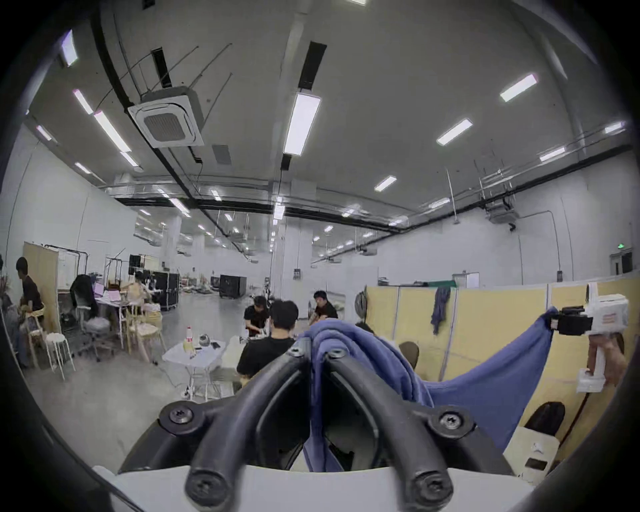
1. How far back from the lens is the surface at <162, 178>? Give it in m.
About 5.093 m
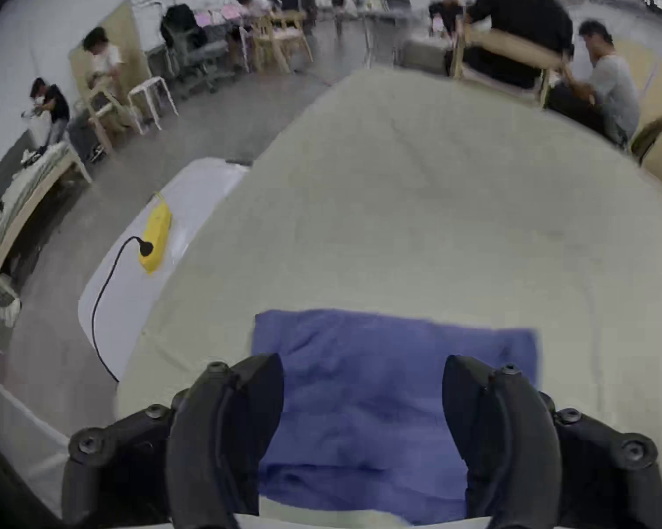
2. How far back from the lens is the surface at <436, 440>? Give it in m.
About 0.169 m
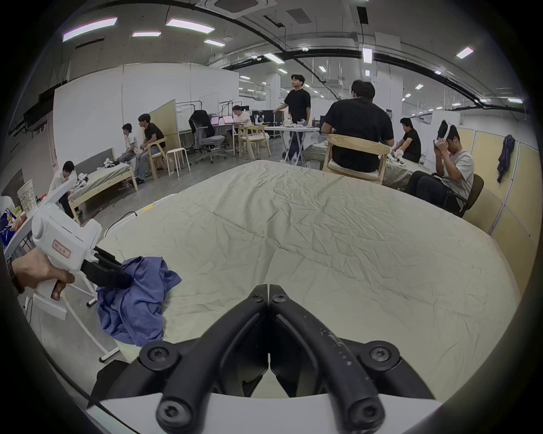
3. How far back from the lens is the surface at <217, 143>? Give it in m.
About 2.922 m
